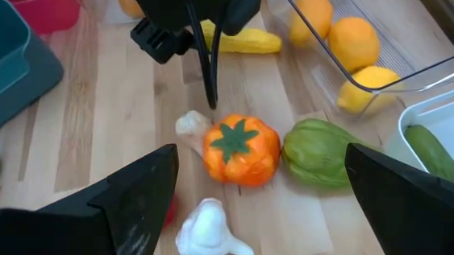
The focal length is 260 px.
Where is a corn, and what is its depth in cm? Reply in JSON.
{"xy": [247, 43], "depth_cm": 35.2}
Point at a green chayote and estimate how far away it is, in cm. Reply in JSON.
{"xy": [323, 152], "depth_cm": 24.3}
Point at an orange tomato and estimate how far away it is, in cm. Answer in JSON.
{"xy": [241, 155], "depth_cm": 24.6}
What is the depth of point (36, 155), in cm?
34.9
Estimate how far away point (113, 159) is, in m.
0.33
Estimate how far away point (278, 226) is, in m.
0.27
